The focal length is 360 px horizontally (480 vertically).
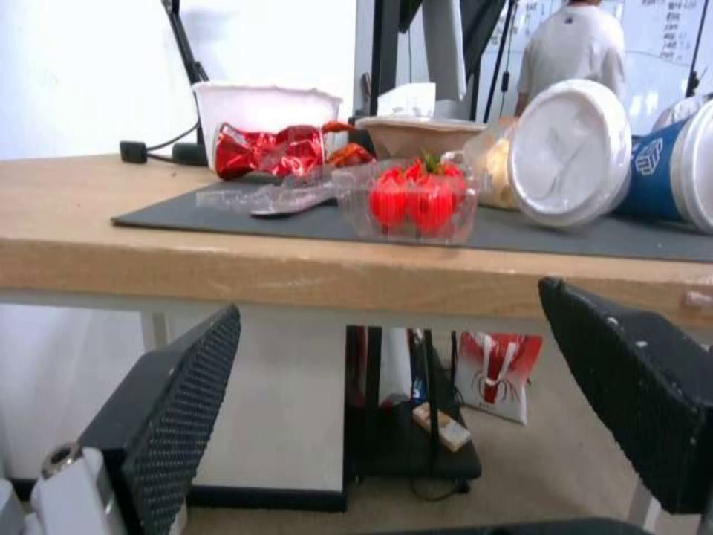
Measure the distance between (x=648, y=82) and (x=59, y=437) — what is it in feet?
10.85

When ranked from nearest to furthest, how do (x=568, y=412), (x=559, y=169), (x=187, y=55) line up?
(x=559, y=169) < (x=187, y=55) < (x=568, y=412)

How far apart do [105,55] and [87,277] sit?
767mm

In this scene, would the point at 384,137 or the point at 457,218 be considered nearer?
the point at 457,218

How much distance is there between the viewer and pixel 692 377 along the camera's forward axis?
0.224ft

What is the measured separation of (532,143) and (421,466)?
0.92 m

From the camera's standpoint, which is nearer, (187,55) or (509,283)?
(509,283)

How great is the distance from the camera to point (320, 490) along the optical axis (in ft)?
3.23

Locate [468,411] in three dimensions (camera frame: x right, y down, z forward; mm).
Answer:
(417, 397, 1406)

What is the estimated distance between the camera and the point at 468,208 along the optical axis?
203mm

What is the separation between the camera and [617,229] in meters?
0.29

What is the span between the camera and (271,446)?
0.95 m

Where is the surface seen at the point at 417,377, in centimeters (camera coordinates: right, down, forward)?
(22.0, 29.9, 141.2)

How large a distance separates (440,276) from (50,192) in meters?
0.33

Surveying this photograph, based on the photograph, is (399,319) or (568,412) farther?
(568,412)

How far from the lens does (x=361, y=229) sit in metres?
0.21

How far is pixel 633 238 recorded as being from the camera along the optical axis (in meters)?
0.27

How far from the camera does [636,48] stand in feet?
7.66

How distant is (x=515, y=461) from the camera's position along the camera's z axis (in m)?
1.20

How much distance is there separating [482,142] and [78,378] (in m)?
1.03

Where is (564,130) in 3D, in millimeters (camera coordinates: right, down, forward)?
(148, -79, 263)

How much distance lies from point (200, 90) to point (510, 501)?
111.8cm

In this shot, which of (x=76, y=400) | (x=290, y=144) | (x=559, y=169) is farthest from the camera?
(x=76, y=400)
